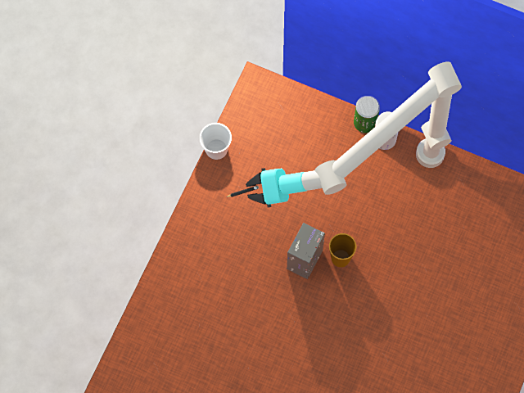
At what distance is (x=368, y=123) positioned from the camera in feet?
12.95

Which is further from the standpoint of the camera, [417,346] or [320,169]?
[417,346]

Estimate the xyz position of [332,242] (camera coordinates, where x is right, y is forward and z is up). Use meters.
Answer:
(0.190, 3.829, -0.124)

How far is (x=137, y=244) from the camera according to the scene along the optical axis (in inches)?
192.27

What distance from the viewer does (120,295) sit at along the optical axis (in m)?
4.83

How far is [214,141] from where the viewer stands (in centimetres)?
401.2

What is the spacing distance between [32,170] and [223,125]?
1251 mm

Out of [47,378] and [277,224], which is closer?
[277,224]

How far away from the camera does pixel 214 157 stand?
397.4cm

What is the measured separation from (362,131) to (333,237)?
0.37 metres

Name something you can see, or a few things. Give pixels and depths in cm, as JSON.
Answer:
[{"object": "box", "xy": [305, 250], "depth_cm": 374.4}]

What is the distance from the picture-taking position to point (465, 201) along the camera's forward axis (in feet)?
12.98

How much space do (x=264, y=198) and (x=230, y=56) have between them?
1.56 m

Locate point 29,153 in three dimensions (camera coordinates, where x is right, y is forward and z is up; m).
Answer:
(-0.815, 4.993, 0.150)

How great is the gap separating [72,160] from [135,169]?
0.22m

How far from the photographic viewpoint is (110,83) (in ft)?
16.66

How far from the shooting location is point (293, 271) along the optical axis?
12.733 feet

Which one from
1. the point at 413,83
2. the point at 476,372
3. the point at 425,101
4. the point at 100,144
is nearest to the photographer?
the point at 425,101
